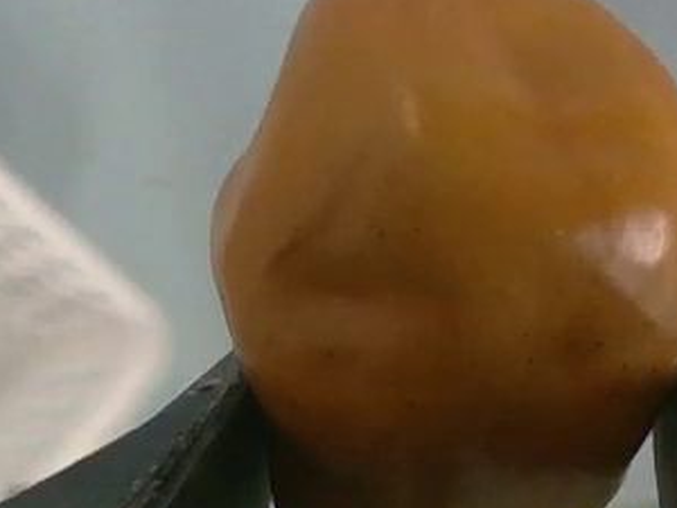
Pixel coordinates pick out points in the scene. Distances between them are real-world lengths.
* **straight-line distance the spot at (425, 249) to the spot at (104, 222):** 13 in.
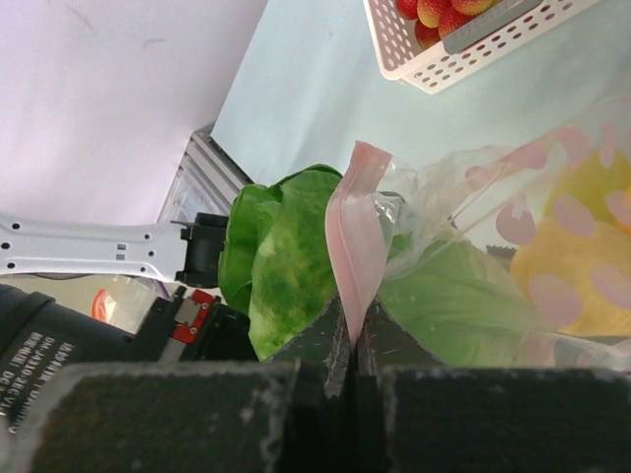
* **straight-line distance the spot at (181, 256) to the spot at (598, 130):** 17 in.
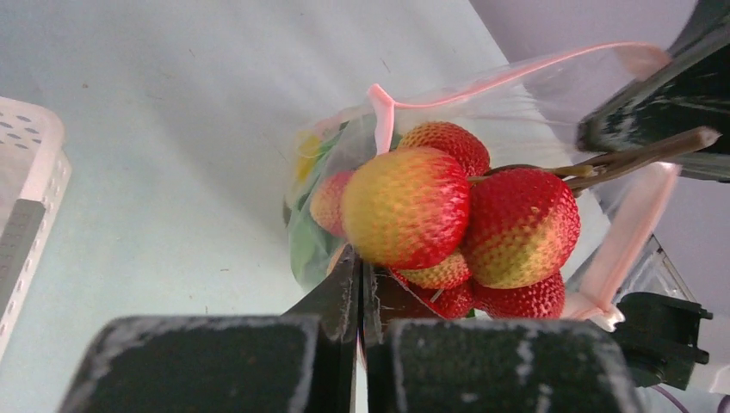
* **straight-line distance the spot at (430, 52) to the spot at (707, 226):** 20 in.
